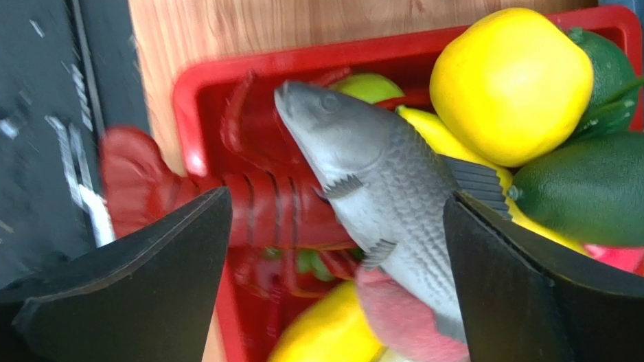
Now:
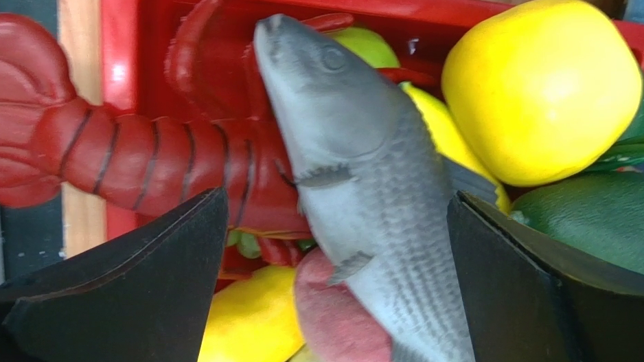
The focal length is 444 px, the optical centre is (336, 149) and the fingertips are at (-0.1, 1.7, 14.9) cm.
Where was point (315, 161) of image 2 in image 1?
[333, 177]
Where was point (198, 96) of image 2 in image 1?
[248, 153]
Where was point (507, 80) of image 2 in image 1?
[472, 85]
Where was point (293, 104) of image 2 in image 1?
[309, 141]
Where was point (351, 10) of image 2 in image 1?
[347, 64]
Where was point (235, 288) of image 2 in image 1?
[317, 305]
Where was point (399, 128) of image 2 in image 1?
[392, 141]
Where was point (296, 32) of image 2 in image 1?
[300, 90]
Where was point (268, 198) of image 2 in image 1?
[314, 217]
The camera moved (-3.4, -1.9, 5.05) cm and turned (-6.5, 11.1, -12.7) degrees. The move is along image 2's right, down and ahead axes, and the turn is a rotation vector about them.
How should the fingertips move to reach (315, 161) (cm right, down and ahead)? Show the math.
In image 1: (333, 177)
Lens distortion: small
Without the rotation = (333, 177) rotated by (6.5, -11.1, 12.7) degrees = (246, 116)
Shift in x = 246 - 315 = -69 px
Pixels from centre = 246 - 336 = -90 px
Depth = (focal length × move right - pixels from centre × move ahead) / shift = (444 × (-3.4) - (-90) × 5.05) / (-69) = (-1509.6 - (-454.5)) / (-69) = -1055.1 / (-69) = 15.3 cm
Right of the camera = (x - centre x) × depth / focal length = (315 - 336) × 15.3 / 444 = -0.7 cm
Down from the camera = (y - centre y) × depth / focal length = (161 - 149) × 15.3 / 444 = 0.4 cm
From the fingertips = (right, down, depth) - fingertips = (-0.7, 0.4, 15.3) - (-0.1, 1.7, 14.9) = (-0.6, -1.3, 0.4) cm
Is that point where the fingertips would close? maybe
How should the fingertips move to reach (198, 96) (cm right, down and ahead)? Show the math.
In image 1: (248, 153)
Lens distortion: small
Without the rotation = (248, 153) rotated by (6.5, -11.1, 12.7) degrees = (161, 71)
Shift in x = 161 - 198 = -37 px
Pixels from centre = 161 - 336 = -175 px
Depth = (focal length × move right - pixels from centre × move ahead) / shift = (444 × (-3.4) - (-175) × 5.05) / (-37) = (-1509.6 - (-883.75)) / (-37) = -625.85 / (-37) = 16.9 cm
Right of the camera = (x - centre x) × depth / focal length = (198 - 336) × 16.9 / 444 = -5.3 cm
Down from the camera = (y - centre y) × depth / focal length = (96 - 149) × 16.9 / 444 = -2.0 cm
From the fingertips = (right, down, depth) - fingertips = (-5.3, -2.0, 16.9) - (-0.1, 1.7, 14.9) = (-5.2, -3.7, 2.0) cm
Is that point where the fingertips would close? no
